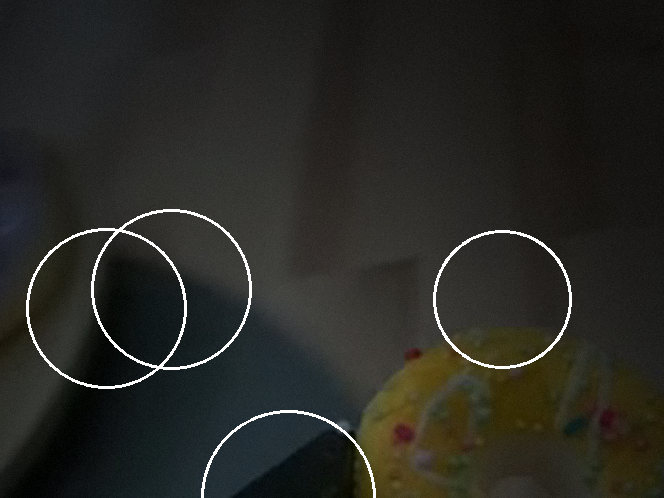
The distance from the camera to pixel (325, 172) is thirty centimetres.
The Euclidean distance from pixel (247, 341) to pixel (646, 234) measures twelve centimetres.
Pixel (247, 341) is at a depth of twenty-six centimetres.
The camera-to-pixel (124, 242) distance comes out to thirty-one centimetres.
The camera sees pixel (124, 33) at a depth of forty centimetres.
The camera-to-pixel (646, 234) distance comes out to twenty-four centimetres.
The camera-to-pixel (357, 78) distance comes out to thirty-two centimetres.
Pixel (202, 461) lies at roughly twenty-four centimetres from the camera.
